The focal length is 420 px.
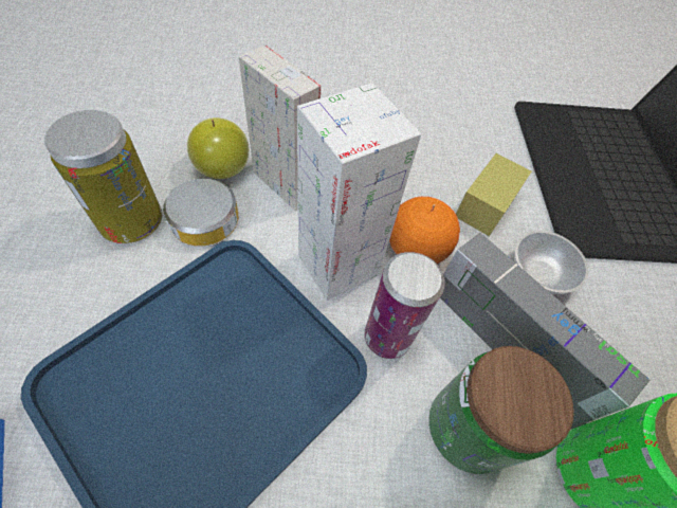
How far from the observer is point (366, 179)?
0.34 metres

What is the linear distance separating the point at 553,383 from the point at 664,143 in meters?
0.53

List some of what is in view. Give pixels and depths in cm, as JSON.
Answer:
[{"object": "block", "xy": [492, 194], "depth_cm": 52.8}, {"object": "tray", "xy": [194, 388], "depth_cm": 41.8}, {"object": "jar", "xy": [105, 175], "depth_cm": 41.2}]

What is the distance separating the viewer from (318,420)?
0.41m

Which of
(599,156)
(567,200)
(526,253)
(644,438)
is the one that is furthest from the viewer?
(599,156)

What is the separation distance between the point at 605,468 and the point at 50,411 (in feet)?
1.60

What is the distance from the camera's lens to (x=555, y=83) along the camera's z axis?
756mm

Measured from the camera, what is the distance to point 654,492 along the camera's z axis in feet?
0.98

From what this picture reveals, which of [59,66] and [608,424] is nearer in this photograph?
[608,424]

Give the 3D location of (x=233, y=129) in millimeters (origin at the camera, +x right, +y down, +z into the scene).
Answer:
(-132, -156, 531)

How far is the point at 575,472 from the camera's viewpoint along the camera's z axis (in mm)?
373

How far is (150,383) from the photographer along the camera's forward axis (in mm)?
418

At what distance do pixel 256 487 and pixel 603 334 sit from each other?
1.348ft

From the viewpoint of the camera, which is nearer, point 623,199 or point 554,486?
point 554,486

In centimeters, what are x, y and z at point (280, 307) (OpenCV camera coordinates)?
(-6.5, 6.0, 47.3)

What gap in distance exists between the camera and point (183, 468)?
380mm

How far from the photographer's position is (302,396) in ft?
1.39

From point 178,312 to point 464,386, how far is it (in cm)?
30.5
